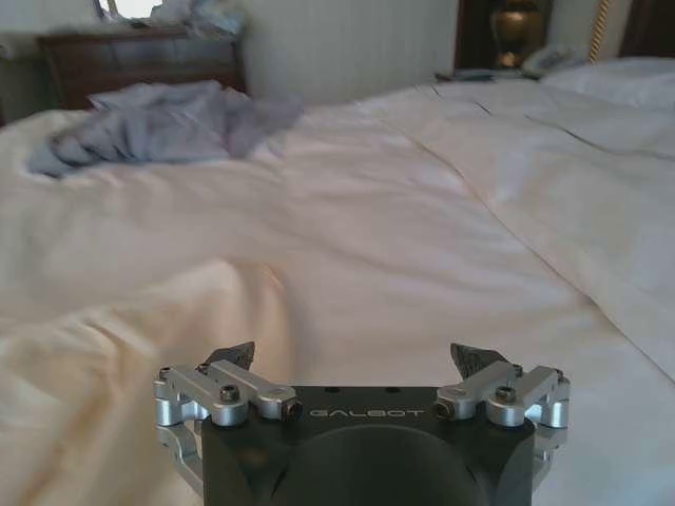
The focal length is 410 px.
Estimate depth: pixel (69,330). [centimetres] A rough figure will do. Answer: 30 cm
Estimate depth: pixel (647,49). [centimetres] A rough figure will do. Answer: 144 cm
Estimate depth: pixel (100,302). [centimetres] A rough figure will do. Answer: 39 cm
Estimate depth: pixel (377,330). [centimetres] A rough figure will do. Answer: 32 cm
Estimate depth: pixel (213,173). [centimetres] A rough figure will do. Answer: 71 cm
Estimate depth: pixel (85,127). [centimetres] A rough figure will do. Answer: 80 cm
